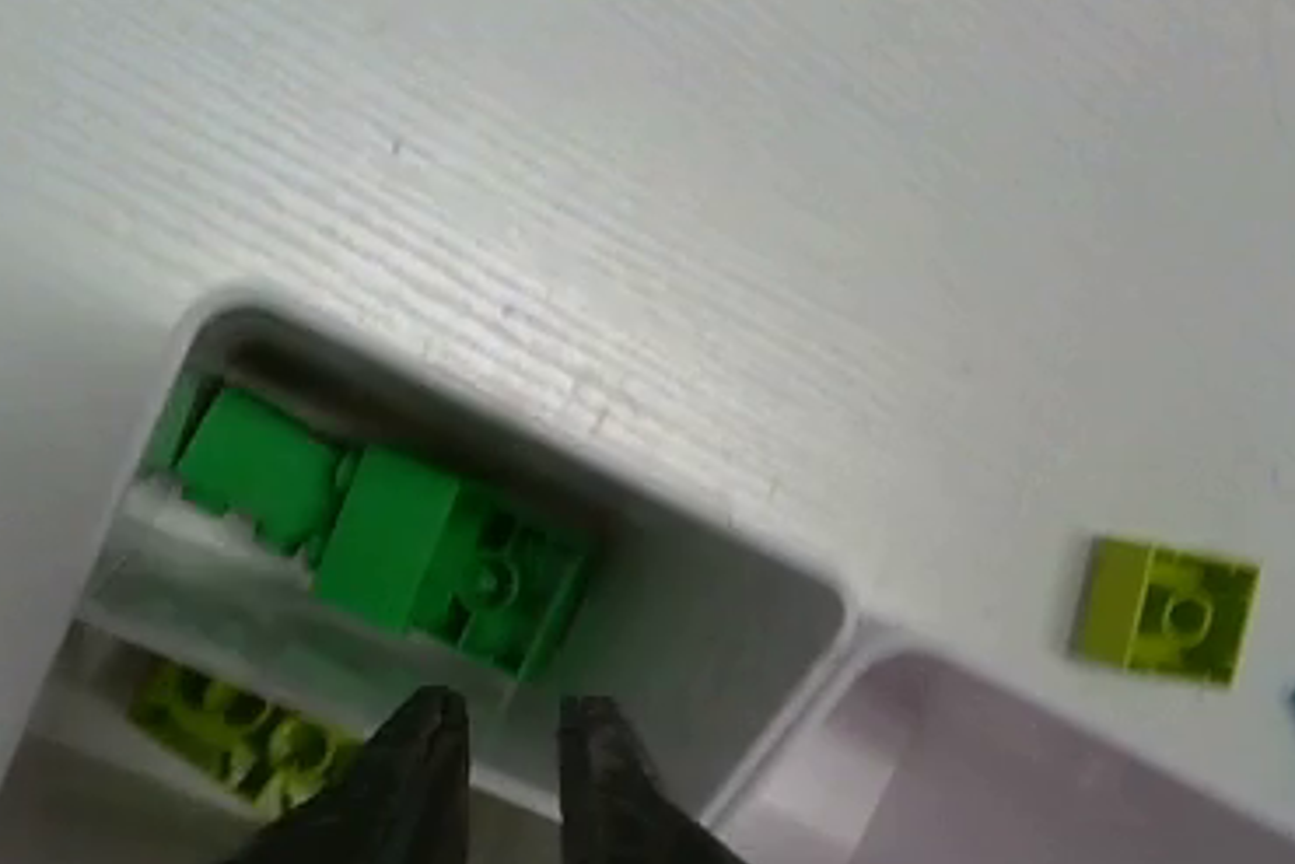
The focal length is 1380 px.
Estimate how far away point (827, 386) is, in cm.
32.2
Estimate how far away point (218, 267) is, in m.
0.29
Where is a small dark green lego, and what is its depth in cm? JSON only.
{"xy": [1167, 610], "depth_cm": 32.6}
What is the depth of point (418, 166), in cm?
29.5
